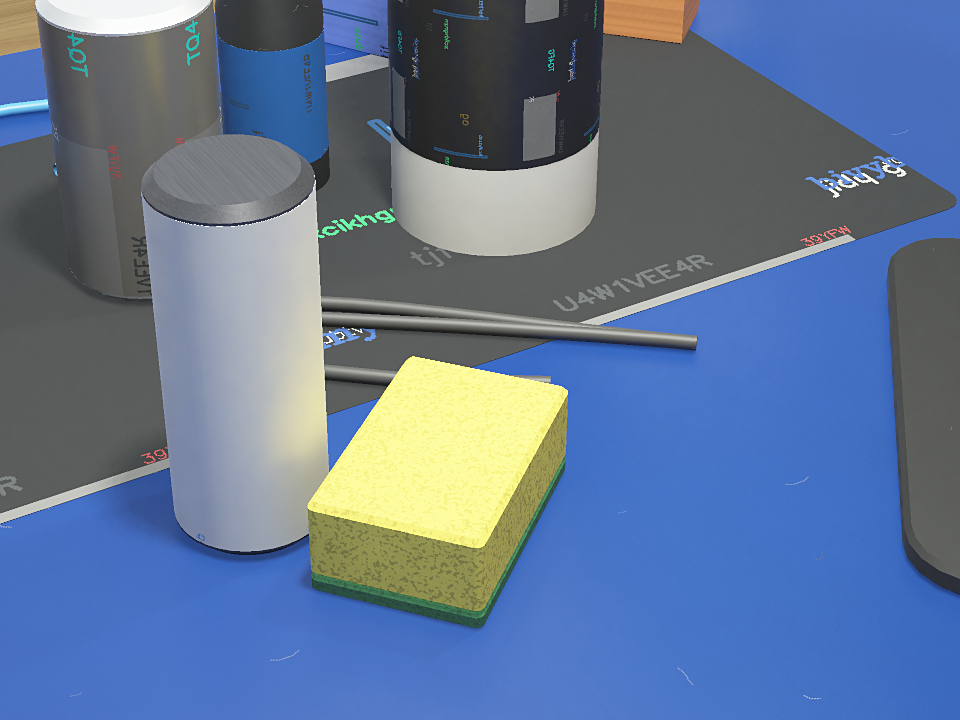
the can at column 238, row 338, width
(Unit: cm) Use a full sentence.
The estimated width of the can at column 238, row 338 is 5.2 centimeters.
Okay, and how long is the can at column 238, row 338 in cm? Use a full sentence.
The estimated length of the can at column 238, row 338 is 13.9 centimeters.
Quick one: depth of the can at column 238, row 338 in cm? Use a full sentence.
As far as I can tell, the can at column 238, row 338 is 61.4 centimeters from the camera.
